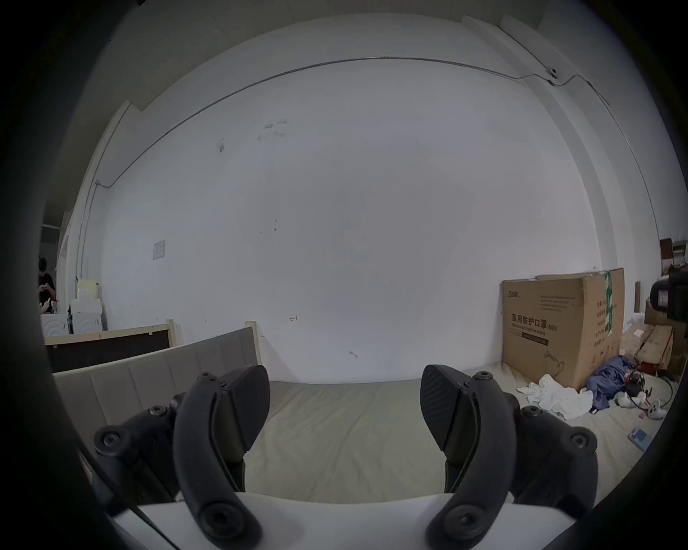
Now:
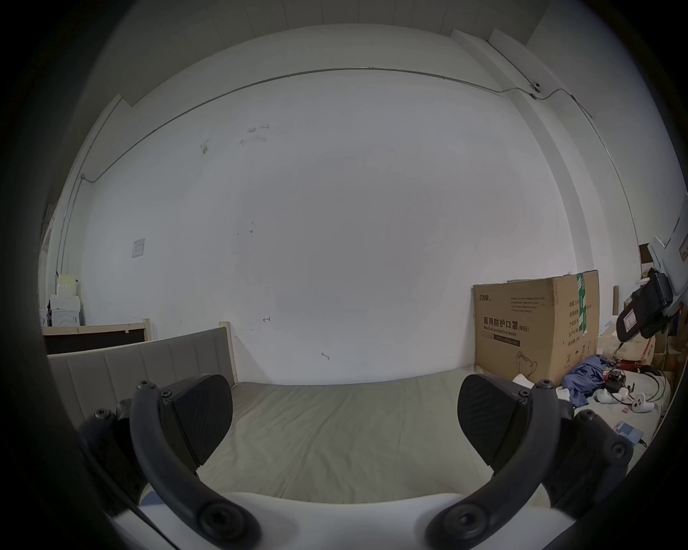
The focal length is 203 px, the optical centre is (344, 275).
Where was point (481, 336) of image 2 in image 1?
[508, 333]
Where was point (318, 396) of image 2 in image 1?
[346, 396]
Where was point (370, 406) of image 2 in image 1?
[399, 406]
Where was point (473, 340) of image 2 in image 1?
[500, 337]
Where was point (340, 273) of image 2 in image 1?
[369, 270]
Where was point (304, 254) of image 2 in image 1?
[331, 251]
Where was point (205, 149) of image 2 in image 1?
[222, 147]
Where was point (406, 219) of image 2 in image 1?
[434, 213]
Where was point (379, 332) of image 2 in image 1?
[408, 330]
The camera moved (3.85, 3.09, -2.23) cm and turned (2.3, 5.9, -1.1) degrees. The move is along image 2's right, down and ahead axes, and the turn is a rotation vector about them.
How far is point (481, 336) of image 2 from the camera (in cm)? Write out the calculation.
In image 1: (508, 333)
Lens distortion: too large to triangulate
Estimated depth ≈ 99.4 cm
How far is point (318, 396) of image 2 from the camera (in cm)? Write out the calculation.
In image 1: (346, 396)
Lens distortion: too large to triangulate
Estimated depth ≈ 88.3 cm
